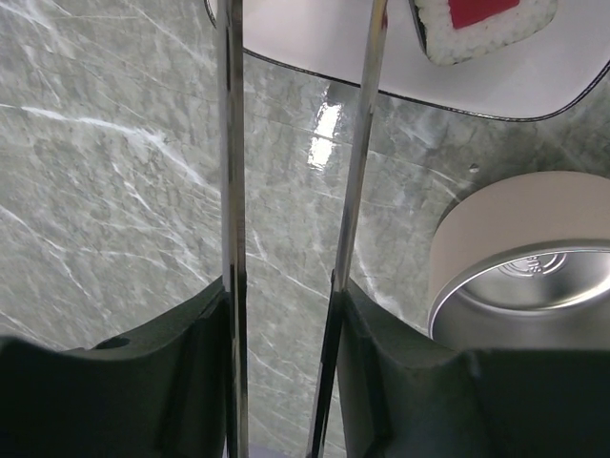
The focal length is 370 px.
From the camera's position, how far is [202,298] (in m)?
0.107

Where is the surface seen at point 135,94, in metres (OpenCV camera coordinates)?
(-0.099, -0.080, 0.219)

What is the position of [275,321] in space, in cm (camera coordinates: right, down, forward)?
(-2.5, 7.9, 33.0)

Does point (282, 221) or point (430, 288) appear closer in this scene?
point (430, 288)

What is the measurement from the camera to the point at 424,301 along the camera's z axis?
10.65 inches

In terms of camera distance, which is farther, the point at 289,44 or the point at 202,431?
the point at 289,44

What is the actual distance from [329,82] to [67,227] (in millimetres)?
263

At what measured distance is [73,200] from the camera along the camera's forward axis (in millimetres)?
294

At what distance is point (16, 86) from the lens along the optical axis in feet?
0.773

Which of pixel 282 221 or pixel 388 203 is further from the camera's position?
pixel 282 221

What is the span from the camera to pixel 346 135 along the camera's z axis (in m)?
0.203

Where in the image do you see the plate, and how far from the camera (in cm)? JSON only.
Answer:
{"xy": [315, 38], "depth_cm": 15.1}

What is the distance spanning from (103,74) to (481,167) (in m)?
0.219

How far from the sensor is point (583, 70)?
133mm

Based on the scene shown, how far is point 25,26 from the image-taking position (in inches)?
8.17

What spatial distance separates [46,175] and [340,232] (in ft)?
0.749

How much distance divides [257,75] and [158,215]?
13.9 centimetres

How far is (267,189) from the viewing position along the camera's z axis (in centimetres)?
24.0
